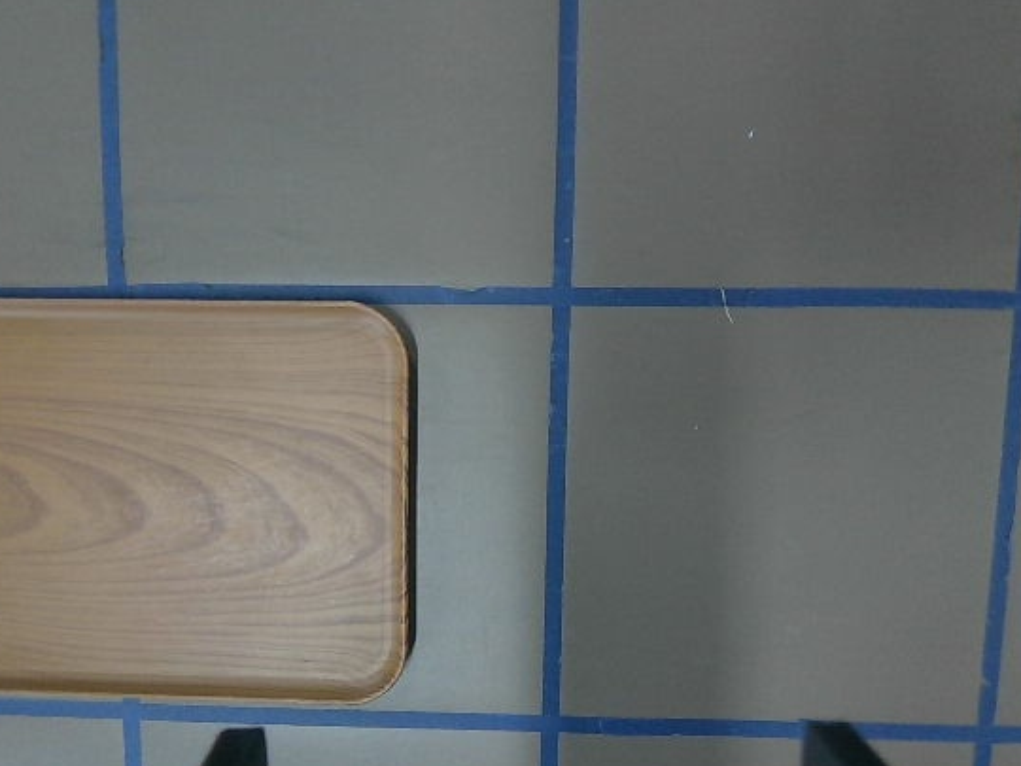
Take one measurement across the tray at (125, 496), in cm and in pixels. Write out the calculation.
Physical size ≈ 22.6 cm
Opposite edges: (129, 695), (132, 302)
Size in pixels = √((132 − 129)² + (695 − 302)²) = 393 px
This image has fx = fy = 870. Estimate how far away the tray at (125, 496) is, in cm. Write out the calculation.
Depth = focal length × physical size ÷ size in pixels = 870 × 22.6 ÷ 393 = 50.0 cm
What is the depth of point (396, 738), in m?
0.504
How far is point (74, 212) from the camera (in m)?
0.476
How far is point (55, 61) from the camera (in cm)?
46.7
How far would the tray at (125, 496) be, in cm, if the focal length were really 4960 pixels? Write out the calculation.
Depth = focal length × physical size ÷ size in pixels = 4960 × 22.6 ÷ 393 = 285.2 cm
